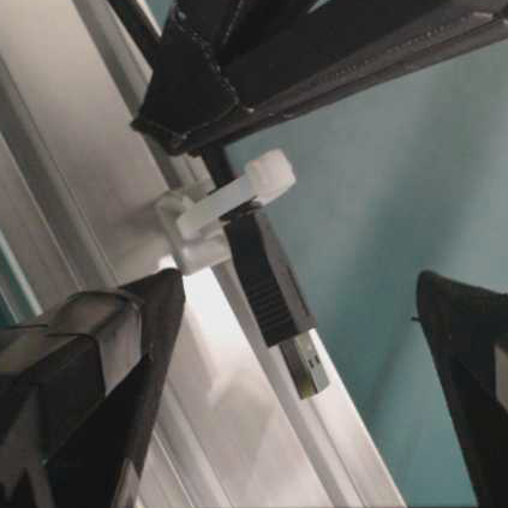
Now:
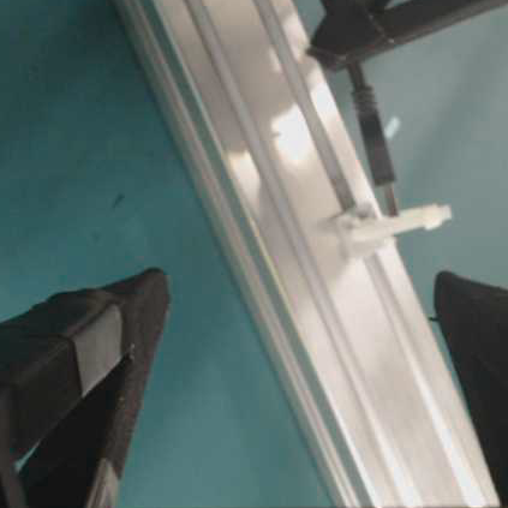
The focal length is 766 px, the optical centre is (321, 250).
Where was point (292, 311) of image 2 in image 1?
out of view
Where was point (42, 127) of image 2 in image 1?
out of view
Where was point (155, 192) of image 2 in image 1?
out of view
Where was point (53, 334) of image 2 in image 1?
on the gripper
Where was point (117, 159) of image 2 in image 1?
out of view
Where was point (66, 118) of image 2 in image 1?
out of view
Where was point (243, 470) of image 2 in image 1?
out of view
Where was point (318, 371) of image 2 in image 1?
out of view
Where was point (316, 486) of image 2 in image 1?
out of view
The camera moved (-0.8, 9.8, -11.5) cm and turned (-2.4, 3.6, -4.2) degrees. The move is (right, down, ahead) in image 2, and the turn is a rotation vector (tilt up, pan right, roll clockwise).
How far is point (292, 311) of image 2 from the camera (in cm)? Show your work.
In image 1: out of view, so can't triangulate
Depth ≈ 28.0 cm
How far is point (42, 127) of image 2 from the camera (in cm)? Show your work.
In image 1: out of view, so can't triangulate
Depth ≈ 26.4 cm
